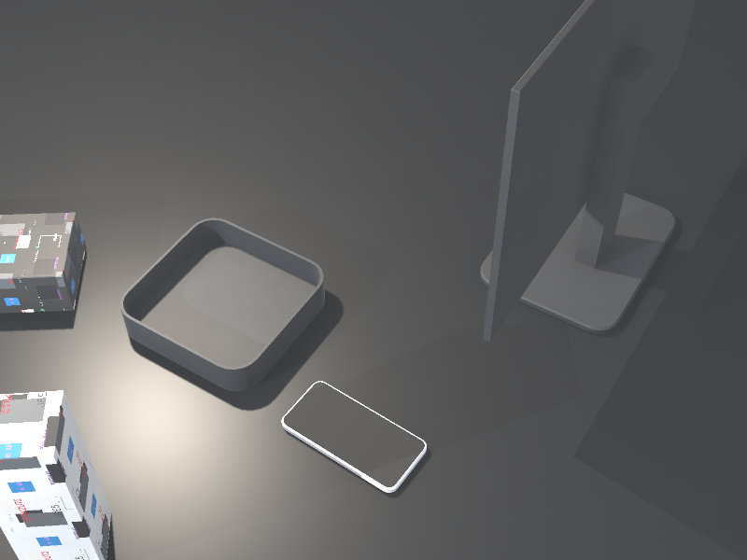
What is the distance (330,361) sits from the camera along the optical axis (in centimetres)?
116.0

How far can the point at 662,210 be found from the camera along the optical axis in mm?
1294

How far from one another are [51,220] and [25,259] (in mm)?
62

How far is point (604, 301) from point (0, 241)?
0.684m

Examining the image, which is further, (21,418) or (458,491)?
(458,491)

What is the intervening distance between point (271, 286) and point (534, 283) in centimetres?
30.2

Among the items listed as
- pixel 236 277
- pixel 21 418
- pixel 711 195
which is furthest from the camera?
pixel 711 195

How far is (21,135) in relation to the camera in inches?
55.45

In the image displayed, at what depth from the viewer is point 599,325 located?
1.178m

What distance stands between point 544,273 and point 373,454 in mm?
312

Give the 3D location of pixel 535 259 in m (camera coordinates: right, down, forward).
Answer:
(0.164, -0.020, 1.076)

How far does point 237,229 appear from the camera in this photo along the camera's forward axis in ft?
4.070

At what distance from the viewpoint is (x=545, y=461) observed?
3.530 feet

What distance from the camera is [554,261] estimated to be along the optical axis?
124.0 centimetres

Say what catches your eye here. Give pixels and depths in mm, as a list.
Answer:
- phone (355, 436): 1088 mm
- monitor (581, 163): 1081 mm

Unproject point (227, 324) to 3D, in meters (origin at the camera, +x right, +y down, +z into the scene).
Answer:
(-0.163, 0.050, 1.192)

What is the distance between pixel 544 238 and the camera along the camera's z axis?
107.3cm

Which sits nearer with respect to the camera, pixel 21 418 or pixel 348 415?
pixel 21 418
